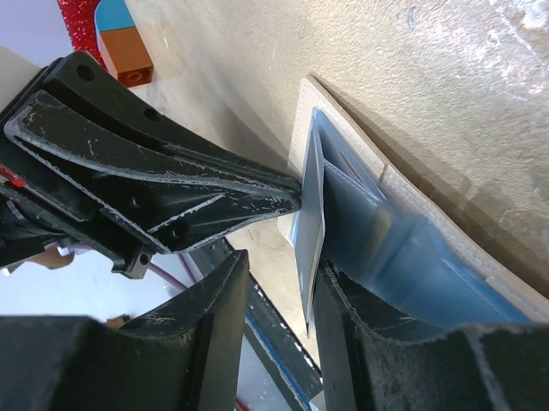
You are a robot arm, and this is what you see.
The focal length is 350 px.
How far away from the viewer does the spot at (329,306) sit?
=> I'd say 9.0 cm.
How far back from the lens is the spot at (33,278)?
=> 254.6 cm or so.
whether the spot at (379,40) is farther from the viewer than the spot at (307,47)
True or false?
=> false
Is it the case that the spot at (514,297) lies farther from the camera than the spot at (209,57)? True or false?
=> false
